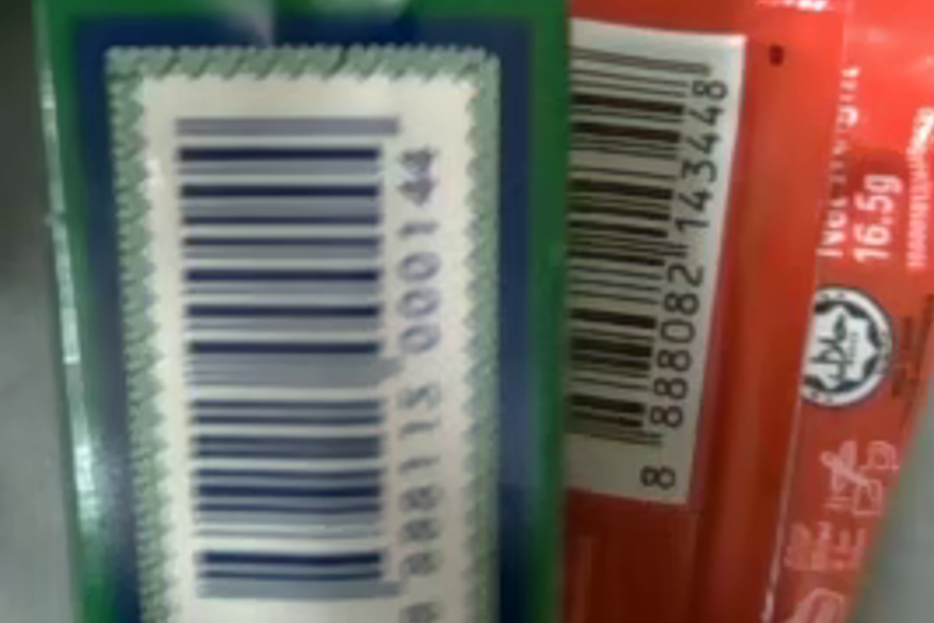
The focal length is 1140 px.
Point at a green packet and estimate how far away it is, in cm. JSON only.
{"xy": [295, 26], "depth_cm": 5.6}
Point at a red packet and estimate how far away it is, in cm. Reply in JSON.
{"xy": [802, 40], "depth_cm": 8.0}
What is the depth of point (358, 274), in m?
0.059
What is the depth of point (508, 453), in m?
0.062
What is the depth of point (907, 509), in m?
0.094
